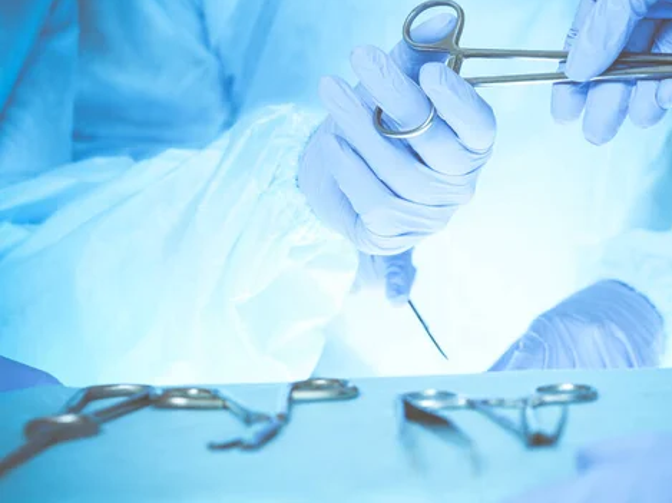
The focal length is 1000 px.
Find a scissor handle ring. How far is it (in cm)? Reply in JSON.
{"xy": [102, 394], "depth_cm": 37.4}
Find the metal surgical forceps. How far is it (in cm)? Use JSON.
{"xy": [611, 73], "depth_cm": 51.7}
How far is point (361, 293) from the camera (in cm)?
72.0
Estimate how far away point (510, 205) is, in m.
0.716
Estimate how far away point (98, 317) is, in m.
0.590
